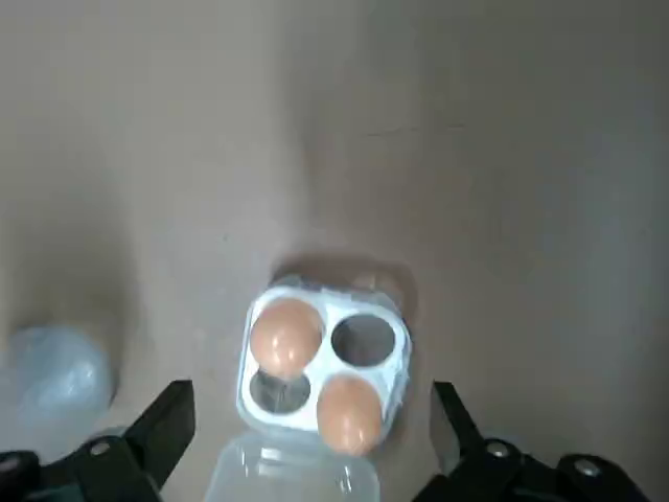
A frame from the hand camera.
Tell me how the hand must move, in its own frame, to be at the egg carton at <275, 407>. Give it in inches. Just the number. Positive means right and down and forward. [-1.4, 2.7, 4.5]
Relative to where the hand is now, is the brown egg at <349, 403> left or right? right
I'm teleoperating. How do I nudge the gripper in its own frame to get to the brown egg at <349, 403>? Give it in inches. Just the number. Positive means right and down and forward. [0.6, 2.2, 3.8]
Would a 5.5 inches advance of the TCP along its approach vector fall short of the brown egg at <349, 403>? No
